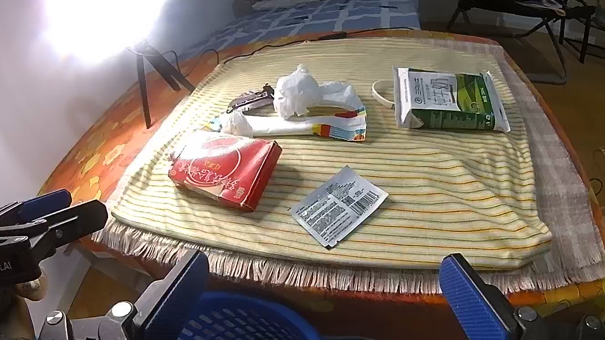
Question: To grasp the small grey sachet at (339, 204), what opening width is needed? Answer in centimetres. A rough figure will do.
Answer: 8 centimetres

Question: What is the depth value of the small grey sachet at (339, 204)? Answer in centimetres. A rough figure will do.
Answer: 26 centimetres

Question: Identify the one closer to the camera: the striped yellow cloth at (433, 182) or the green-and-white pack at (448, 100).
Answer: the striped yellow cloth

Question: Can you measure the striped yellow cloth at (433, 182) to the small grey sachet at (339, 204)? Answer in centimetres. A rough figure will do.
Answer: 10 centimetres

